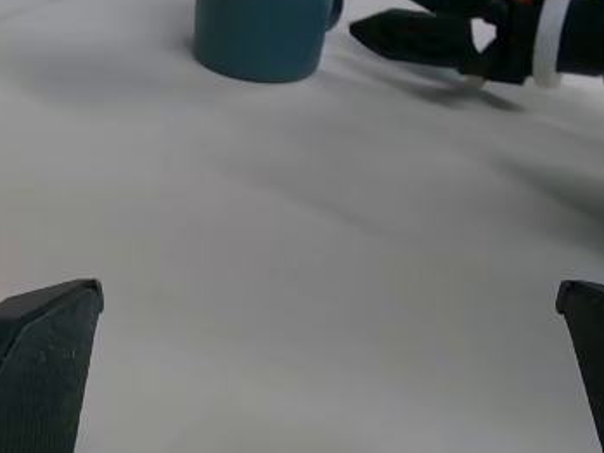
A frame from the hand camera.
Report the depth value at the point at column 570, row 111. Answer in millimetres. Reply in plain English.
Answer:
The depth of the point at column 570, row 111 is 426 millimetres.
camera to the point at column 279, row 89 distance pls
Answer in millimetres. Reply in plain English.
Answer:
Relative to the camera, the point at column 279, row 89 sits at a depth of 380 millimetres.
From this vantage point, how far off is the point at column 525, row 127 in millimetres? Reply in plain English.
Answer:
The camera sees the point at column 525, row 127 at a depth of 394 millimetres.
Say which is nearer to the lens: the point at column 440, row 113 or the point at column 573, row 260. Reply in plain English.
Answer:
From the camera's viewpoint, the closer of the point at column 440, row 113 and the point at column 573, row 260 is the point at column 573, row 260.
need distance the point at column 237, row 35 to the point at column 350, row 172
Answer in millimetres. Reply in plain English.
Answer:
Between the point at column 237, row 35 and the point at column 350, row 172, the distance is 105 millimetres.
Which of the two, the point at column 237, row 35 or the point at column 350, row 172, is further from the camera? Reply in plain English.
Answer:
Measured from the camera, the farther of the point at column 237, row 35 and the point at column 350, row 172 is the point at column 237, row 35.
